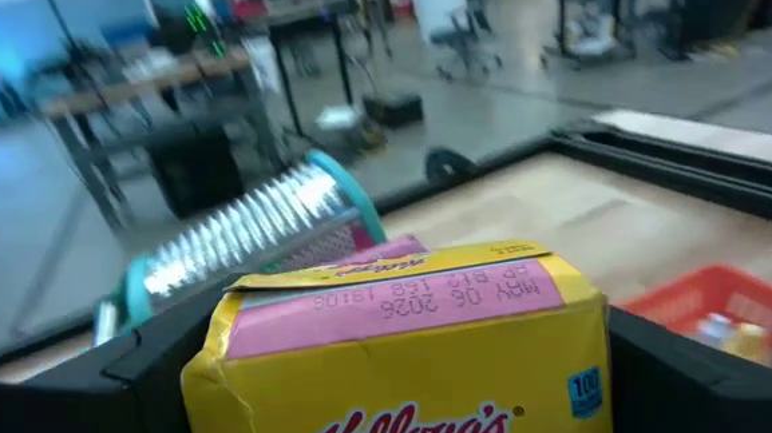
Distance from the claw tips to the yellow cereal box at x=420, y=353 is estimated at 1.7 inches.
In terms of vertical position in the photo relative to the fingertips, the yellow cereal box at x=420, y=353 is further down.
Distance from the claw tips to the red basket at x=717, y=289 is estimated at 10.6 inches.
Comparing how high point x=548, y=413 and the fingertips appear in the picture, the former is lower.
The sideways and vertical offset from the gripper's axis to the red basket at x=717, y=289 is 8.5 inches right and 3.0 inches down.
